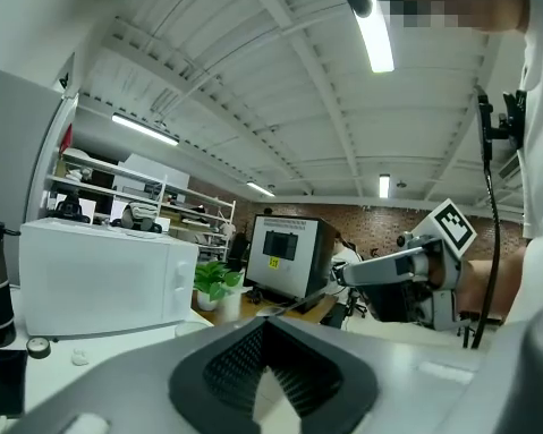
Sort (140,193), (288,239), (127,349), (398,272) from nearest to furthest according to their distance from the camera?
(398,272), (127,349), (288,239), (140,193)

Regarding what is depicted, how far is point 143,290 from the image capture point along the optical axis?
1.128 feet

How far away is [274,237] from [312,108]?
2187 millimetres

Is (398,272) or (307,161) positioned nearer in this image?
(398,272)

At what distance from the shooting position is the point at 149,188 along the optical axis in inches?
147.27

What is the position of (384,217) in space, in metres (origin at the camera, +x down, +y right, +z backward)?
(-0.059, 3.072, -4.247)

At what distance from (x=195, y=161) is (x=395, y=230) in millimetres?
5452

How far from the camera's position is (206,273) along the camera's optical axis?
65.1 centimetres

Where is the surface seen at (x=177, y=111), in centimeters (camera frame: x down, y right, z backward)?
(-182.2, -153.7, -245.8)

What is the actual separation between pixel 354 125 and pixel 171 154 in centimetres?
373.3

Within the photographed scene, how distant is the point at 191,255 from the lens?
466 millimetres

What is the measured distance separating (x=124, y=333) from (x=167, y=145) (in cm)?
420.6

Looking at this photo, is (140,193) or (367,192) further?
(367,192)

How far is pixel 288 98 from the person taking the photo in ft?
6.975

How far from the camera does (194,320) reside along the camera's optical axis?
47.6 centimetres

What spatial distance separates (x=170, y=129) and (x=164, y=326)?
12.315 feet

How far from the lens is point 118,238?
0.993 ft

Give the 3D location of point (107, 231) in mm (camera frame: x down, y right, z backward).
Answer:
(26, -417, -328)

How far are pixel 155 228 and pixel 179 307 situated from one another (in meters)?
1.486

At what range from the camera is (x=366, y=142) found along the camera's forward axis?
2.680m

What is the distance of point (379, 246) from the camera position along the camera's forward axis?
13.568ft

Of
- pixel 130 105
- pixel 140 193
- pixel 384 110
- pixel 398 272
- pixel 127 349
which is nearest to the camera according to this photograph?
pixel 398 272

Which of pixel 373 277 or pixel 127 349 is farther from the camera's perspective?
pixel 127 349
